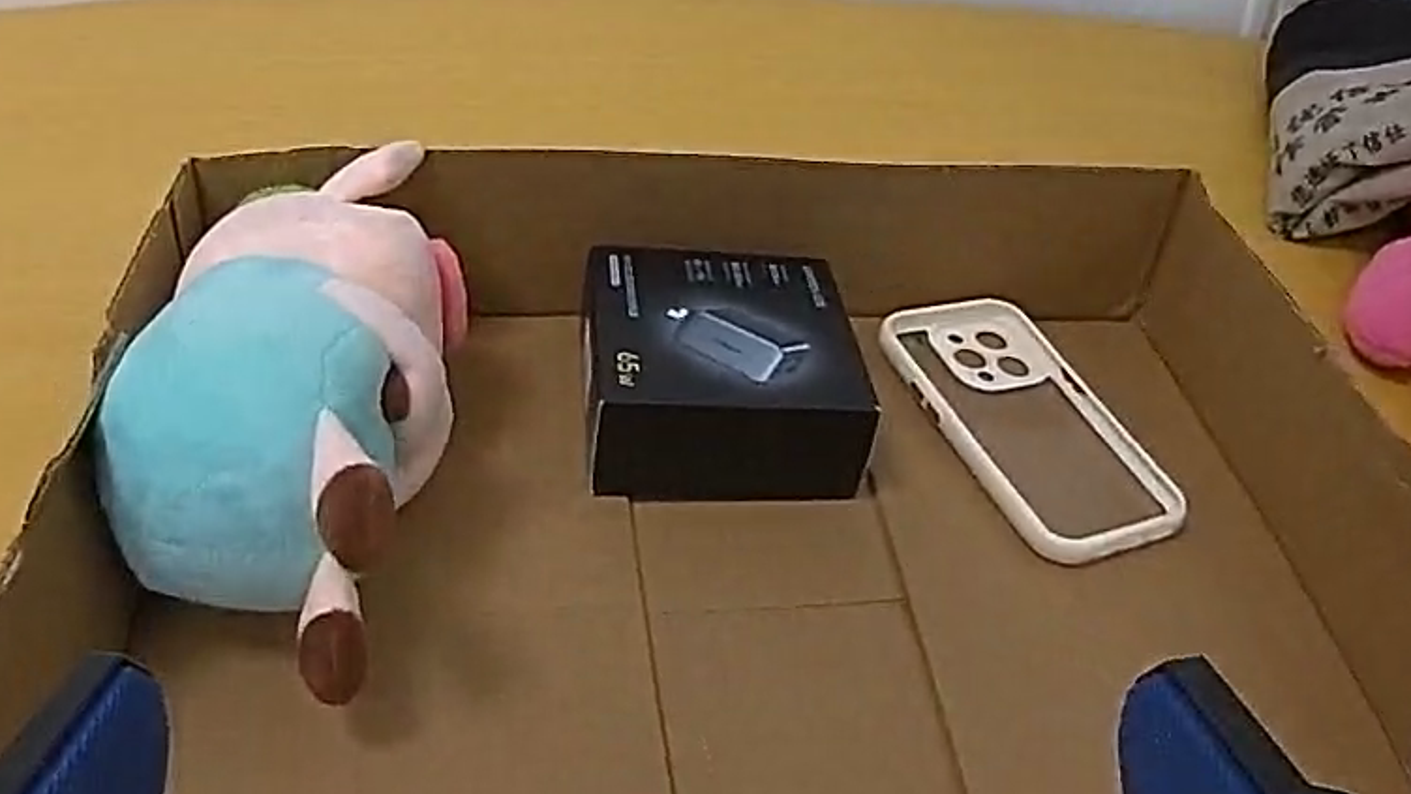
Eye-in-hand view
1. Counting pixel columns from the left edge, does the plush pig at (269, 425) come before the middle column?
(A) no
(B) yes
B
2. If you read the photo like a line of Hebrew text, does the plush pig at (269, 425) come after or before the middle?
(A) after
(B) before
A
